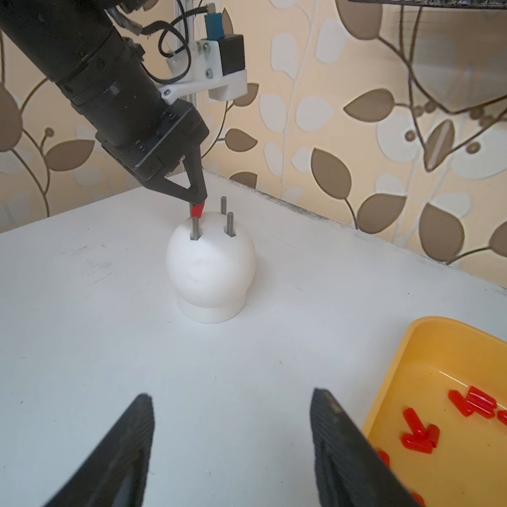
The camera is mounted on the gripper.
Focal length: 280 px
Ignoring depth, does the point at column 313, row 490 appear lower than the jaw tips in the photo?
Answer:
yes
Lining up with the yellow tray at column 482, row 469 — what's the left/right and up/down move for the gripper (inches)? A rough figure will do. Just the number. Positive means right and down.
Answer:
9, 7
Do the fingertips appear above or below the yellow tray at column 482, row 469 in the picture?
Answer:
above
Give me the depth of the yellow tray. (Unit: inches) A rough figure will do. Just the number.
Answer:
10
